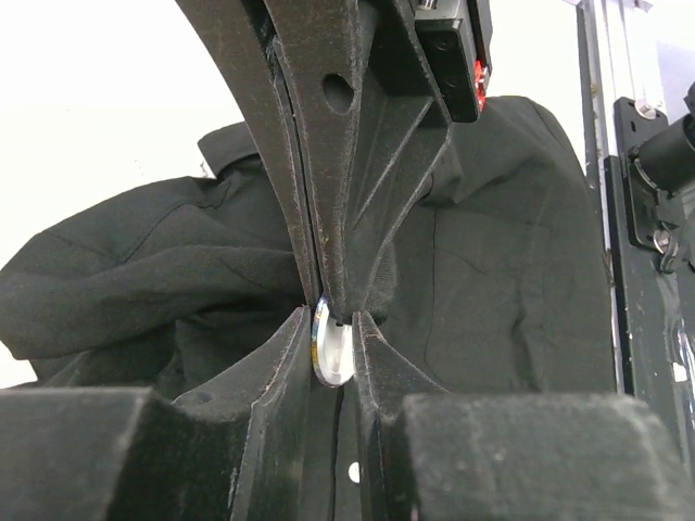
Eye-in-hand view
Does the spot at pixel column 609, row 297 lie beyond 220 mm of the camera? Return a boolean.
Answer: True
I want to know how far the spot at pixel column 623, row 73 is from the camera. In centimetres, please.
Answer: 52.8
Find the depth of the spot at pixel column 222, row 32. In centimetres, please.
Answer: 10.0
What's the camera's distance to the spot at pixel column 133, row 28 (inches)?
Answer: 13.6
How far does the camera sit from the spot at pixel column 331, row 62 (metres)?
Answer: 0.095
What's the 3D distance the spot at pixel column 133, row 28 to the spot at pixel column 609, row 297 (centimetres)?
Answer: 46.2
